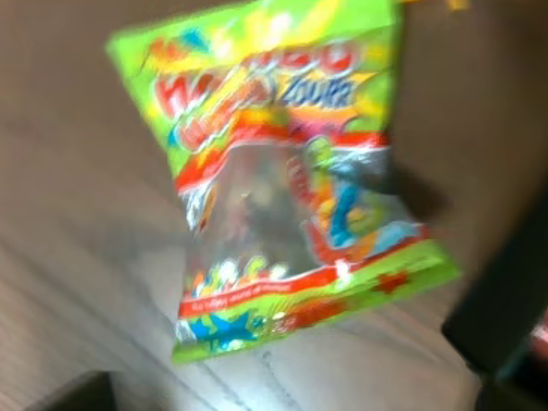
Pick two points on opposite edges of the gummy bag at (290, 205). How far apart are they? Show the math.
Real size: about 15.9 cm
Edge pixels: (244, 3), (317, 323)
Size in the image = sqrt((317 - 244)^2 + (323 - 3)^2) = 328 px
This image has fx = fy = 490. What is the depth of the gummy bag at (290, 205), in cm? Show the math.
Depth = focal length * real size / size in the image = 490 * 15.9 / 328 = 23.8 cm
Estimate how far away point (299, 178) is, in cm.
24.1
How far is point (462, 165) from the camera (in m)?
0.258
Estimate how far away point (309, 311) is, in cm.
22.1
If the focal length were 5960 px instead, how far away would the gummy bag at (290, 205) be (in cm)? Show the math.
Depth = focal length * real size / size in the image = 5960 * 15.9 / 328 = 288.9 cm
